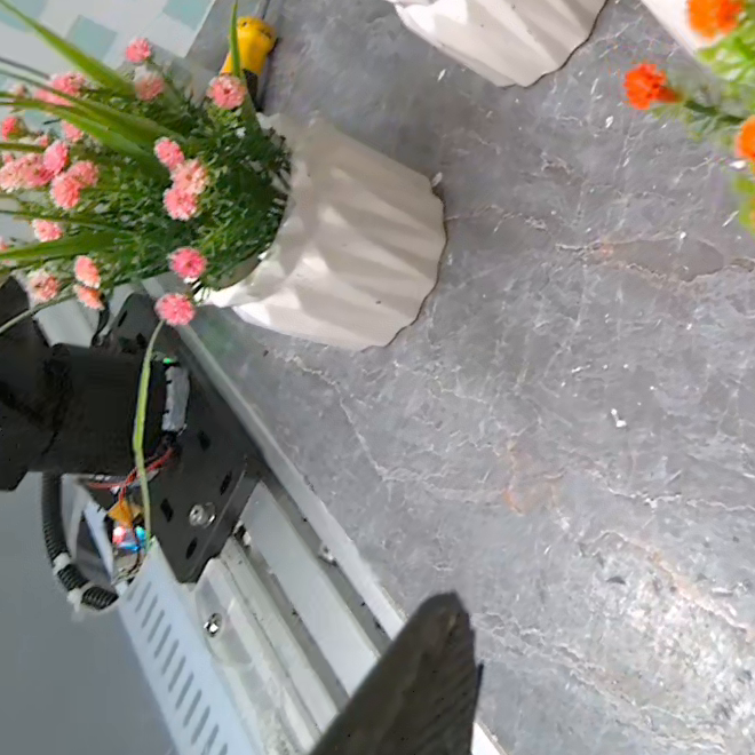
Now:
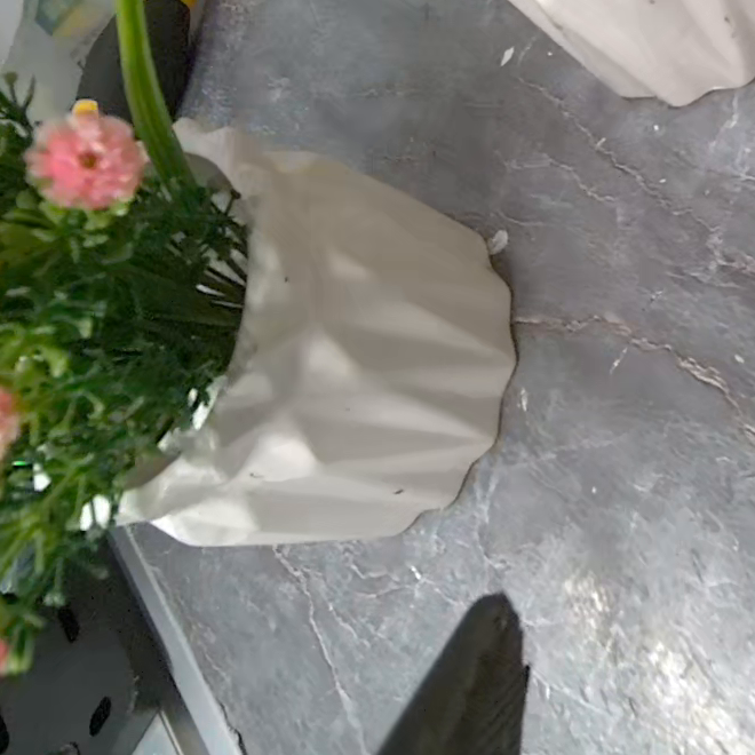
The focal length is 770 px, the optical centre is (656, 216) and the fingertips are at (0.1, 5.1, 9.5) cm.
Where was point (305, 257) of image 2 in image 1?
[318, 167]
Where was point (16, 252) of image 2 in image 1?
[195, 144]
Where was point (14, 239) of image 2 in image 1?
[194, 142]
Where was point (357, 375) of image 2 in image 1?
[349, 228]
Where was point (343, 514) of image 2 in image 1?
[349, 311]
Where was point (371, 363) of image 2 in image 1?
[356, 223]
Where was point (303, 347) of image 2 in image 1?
[319, 209]
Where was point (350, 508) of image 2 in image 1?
[353, 308]
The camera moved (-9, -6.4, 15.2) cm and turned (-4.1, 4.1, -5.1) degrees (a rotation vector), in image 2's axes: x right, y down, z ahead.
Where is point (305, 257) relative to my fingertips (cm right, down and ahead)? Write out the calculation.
Match in image 1: (318, 167)
Lens distortion: small
With the camera's turn undone = (318, 167) rotated by (4.1, -4.1, 5.1) degrees = (255, 75)
Disparity in y = 75 − 257 = -182 px
Pixels from centre = 75 − 216 = -141 px
Depth = (focal length × move down − pixels from centre × move ahead) ÷ disparity = (770 × (-6.4) − (-141) × 15.2) ÷ (-182) = (-4928 − (-2143.2)) ÷ (-182) = -2784.8 ÷ (-182) = 15.3 cm
Right of the camera = (x − centre x) × depth ÷ focal length = (305 − 656) × 15.3 ÷ 770 = -7.0 cm
Down from the camera = (y − centre y) × depth ÷ focal length = (257 − 216) × 15.3 ÷ 770 = 0.8 cm
From the fingertips = (right, down, depth) − fingertips = (-7.0, 0.8, 15.3) − (0.1, 5.1, 9.5) = (-7.1, -4.3, 5.8) cm
Between the fingers? no
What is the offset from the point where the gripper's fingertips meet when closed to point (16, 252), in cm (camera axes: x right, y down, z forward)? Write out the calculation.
Match in image 1: (195, 144)
Lens distortion: small
With the camera's turn undone = (195, 144) rotated by (4.1, -4.1, 5.1) degrees = (122, 37)
Disparity in y = 37 − 252 = -215 px
Pixels from centre = 37 − 216 = -179 px
Depth = (focal length × move down − pixels from centre × move ahead) ÷ disparity = (770 × (-6.4) − (-179) × 15.2) ÷ (-215) = (-4928 − (-2720.8)) ÷ (-215) = -2207.2 ÷ (-215) = 10.3 cm
Right of the camera = (x − centre x) × depth ÷ focal length = (16 − 656) × 10.3 ÷ 770 = -8.6 cm
Down from the camera = (y − centre y) × depth ÷ focal length = (252 − 216) × 10.3 ÷ 770 = 0.5 cm
From the fingertips = (right, down, depth) − fingertips = (-8.6, 0.5, 10.3) − (0.1, 5.1, 9.5) = (-8.7, -4.6, 0.8) cm
Between the fingers? no
